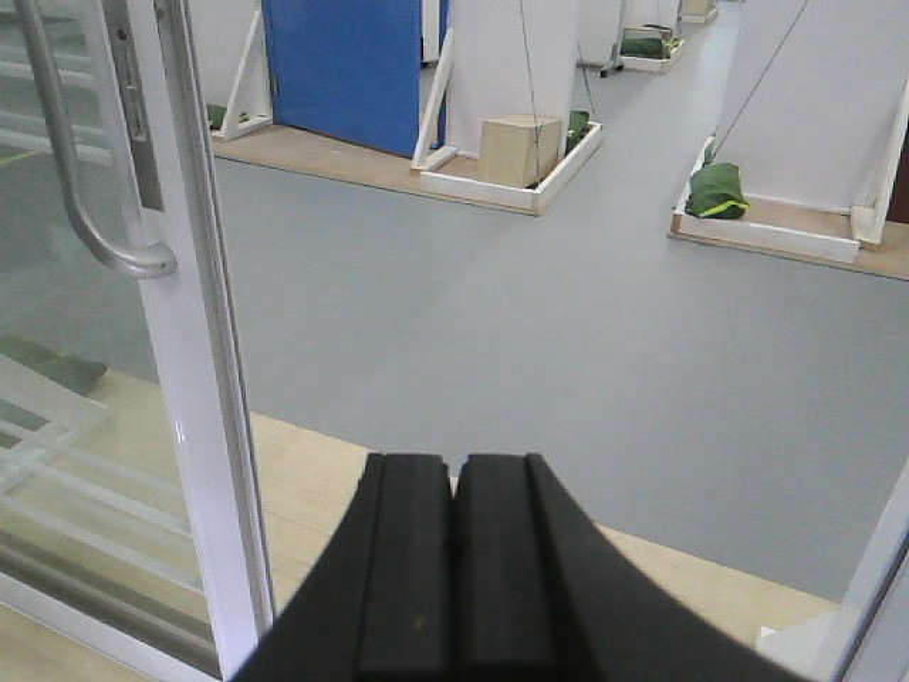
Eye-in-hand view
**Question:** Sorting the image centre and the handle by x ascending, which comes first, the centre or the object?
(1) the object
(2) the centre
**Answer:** 1

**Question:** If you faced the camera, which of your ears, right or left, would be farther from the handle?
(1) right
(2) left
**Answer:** 2

